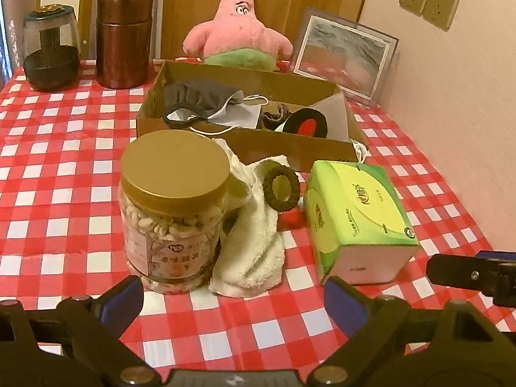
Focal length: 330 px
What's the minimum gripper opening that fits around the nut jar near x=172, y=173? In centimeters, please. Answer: 9.0 centimeters
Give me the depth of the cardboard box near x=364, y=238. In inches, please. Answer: 11.9 inches
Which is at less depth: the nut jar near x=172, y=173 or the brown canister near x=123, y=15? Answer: the nut jar
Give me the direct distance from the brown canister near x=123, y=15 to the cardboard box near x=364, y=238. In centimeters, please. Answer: 53.8 centimeters
